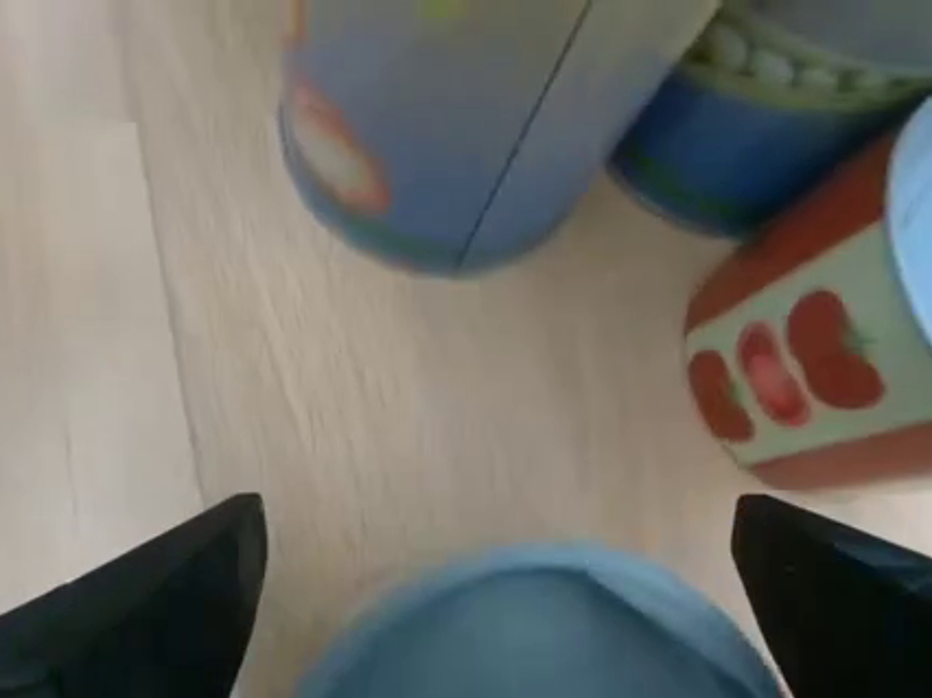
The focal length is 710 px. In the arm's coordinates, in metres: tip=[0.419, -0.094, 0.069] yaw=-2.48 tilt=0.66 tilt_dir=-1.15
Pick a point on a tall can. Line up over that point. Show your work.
Tall can: pixel (449, 121)
Where the gripper would land: (431, 551)
Gap right in the picture: about -0.014 m, after correcting for the viewing angle (in raw pixels, the point is right of the landing spot)
Gap up in the picture: about 0.052 m
Picture right, in the arm's axes = (cos(yaw), sin(yaw)) = (cos(-2.48), sin(-2.48)) = (-0.789, -0.614)
Picture up, in the arm's axes = (-sin(yaw), cos(yaw)) = (0.614, -0.789)
Move = gap right * picture right + gap up * picture up = -0.014 * (-0.789, -0.614) + 0.052 * (0.614, -0.789) = (0.043, -0.032) m
Goal = tip + move = (0.419, -0.094) + (0.043, -0.032) = (0.462, -0.126) m
Distance to move = sqrt(0.043^2 + (-0.032)^2) = 0.054 m
Already lined up (within 0.02 m)? 0.054 >= 0.02, so no
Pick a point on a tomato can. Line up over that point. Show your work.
Tomato can: pixel (887, 307)
Where the gripper would land: (431, 551)
Gap right in the picture: about 0.052 m
Gap up in the picture: about 0.029 m
Picture right, in the arm's axes = (cos(yaw), sin(yaw)) = (cos(-2.48), sin(-2.48)) = (-0.789, -0.614)
Picture up, in the arm's axes = (-sin(yaw), cos(yaw)) = (0.614, -0.789)
Move = gap right * picture right + gap up * picture up = 0.052 * (-0.789, -0.614) + 0.029 * (0.614, -0.789) = (-0.023, -0.055) m
Goal = tip + move = (0.419, -0.094) + (-0.023, -0.055) = (0.396, -0.149) m
Distance to move = sqrt((-0.023)^2 + (-0.055)^2) = 0.060 m
Already lined up (within 0.02 m)? 0.060 >= 0.02, so no
